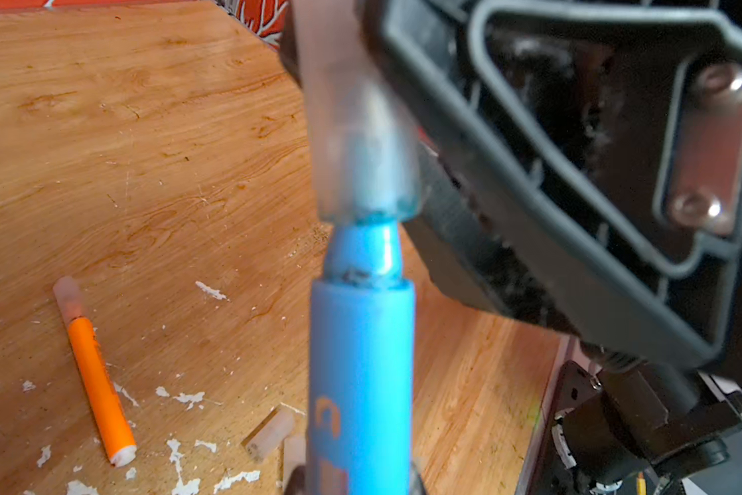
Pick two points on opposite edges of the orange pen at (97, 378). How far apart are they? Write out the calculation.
True span ≈ 13.6 cm
Edges: (64, 277), (126, 464)
Span in pixels = √((126 - 64)² + (464 - 277)²) = 197 px
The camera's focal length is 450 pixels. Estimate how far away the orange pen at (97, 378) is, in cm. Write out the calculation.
Distance = focal length · true span / span in pixels = 450 · 13.6 / 197 = 31.1 cm
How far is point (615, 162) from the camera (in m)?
0.084
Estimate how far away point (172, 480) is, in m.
0.282
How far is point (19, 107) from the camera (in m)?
0.432
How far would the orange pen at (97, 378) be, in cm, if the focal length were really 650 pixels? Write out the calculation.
Distance = focal length · true span / span in pixels = 650 · 13.6 / 197 = 44.9 cm
